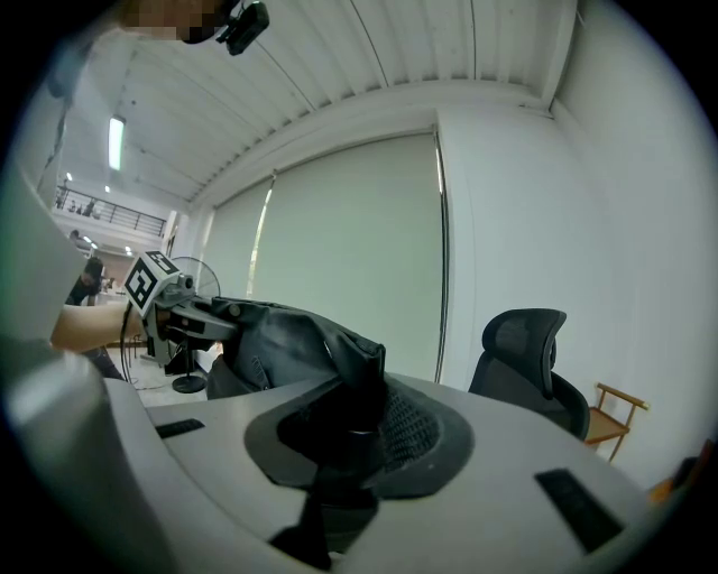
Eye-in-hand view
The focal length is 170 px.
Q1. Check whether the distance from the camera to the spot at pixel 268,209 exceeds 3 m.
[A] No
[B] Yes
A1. A

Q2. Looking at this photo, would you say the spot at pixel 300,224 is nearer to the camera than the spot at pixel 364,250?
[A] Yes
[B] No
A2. B

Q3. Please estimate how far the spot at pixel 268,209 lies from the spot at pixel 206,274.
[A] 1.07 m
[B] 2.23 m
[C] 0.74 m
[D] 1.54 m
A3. A

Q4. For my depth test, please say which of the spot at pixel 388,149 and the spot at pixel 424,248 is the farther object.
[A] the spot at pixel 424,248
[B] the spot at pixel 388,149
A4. B

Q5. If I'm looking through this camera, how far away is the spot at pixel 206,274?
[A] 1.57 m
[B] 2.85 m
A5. A

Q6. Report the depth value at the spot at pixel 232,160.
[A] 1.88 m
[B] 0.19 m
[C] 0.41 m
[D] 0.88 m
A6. A

